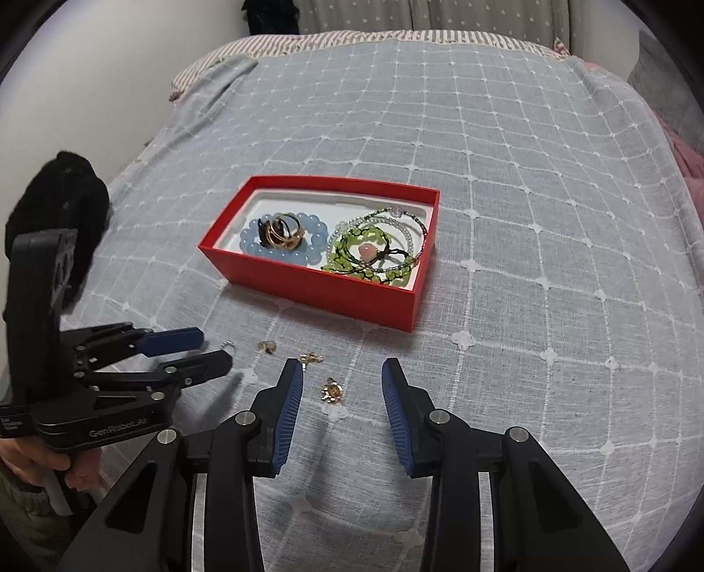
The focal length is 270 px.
**Question:** Which one is closer up, point (458, 194) or point (575, 323)? Return JSON.
**Answer:** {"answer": "point (575, 323)"}

**Question:** how far between point (458, 194) and point (517, 119)
[inches] No need to be exact. Return JSON.
**Answer:** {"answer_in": 13}

**Question:** Tell me how far into the scene point (304, 345) sits, measured from the camera. [inches] No need to be exact. Return JSON.
**Answer:** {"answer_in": 8}

**Question:** Which of point (365, 514) and point (517, 119) is at the front, depth-wise? Return JSON.
**Answer:** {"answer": "point (365, 514)"}

**Question:** Depth estimate for point (448, 208), please. [inches] No need to be exact. Return JSON.
**Answer:** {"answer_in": 10}

**Question:** Tell me the distance from the camera to point (526, 162). [inches] No need to be exact. Return JSON.
**Answer:** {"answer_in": 11}

